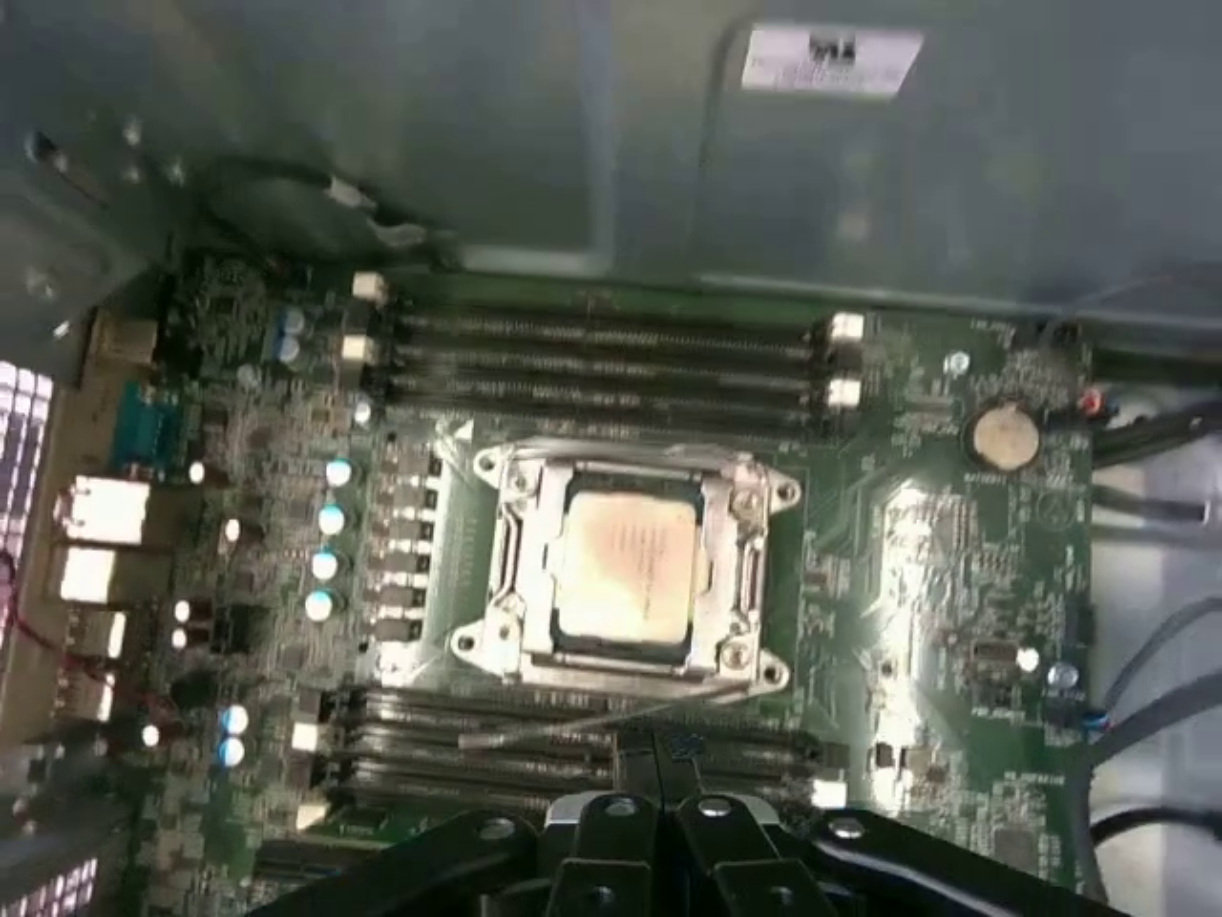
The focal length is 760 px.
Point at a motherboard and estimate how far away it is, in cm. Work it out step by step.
Location: (516, 514)
Edges: (172, 585), (1087, 585)
Apparent size = 1087 - 172 = 915 px
True size ≈ 29.2 cm
Depth = focal length * true size / apparent size = 760 * 29.2 / 915 = 24.3 cm
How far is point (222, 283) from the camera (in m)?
0.253
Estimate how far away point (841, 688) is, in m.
0.238
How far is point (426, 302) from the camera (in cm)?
25.0
